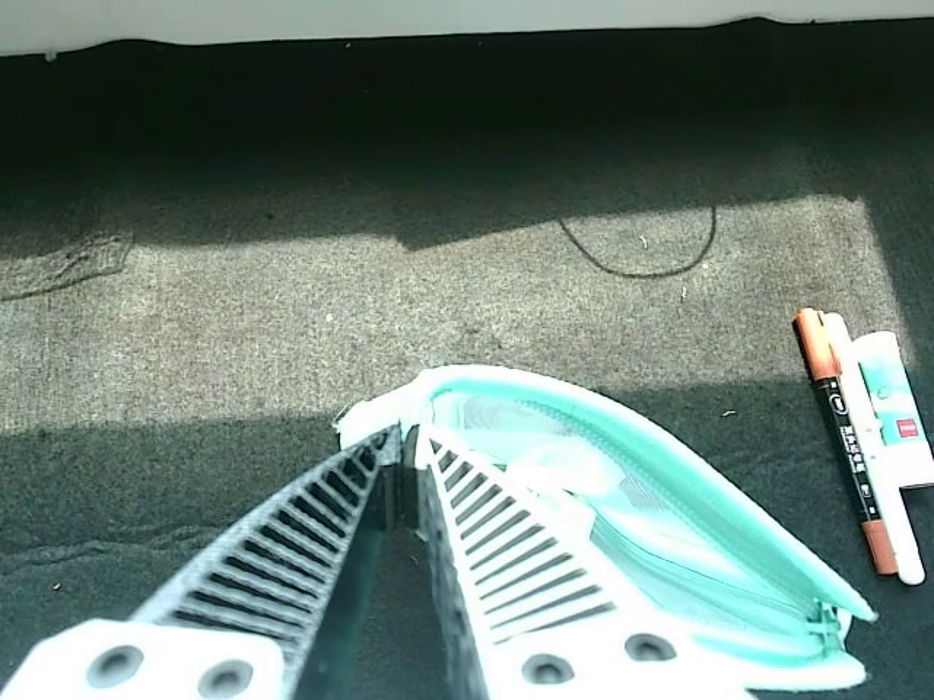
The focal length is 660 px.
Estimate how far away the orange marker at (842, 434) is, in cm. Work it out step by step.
Physical size ≈ 12.1 cm
Opposite edges: (806, 307), (883, 574)
Size in the image = √((883 − 806)² + (574 − 307)²) = 278 px
Distance from the camera = focal length × physical size / size in the image = 660 × 12.1 / 278 = 28.7 cm
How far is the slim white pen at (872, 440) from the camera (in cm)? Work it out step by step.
Physical size ≈ 12.3 cm
Opposite edges: (834, 314), (917, 584)
Size in the image = √((917 − 834)² + (584 − 314)²) = 282 px
Distance from the camera = focal length × physical size / size in the image = 660 × 12.3 / 282 = 28.8 cm
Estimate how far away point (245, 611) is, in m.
0.087
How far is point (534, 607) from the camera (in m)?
0.088
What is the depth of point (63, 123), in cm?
29.6
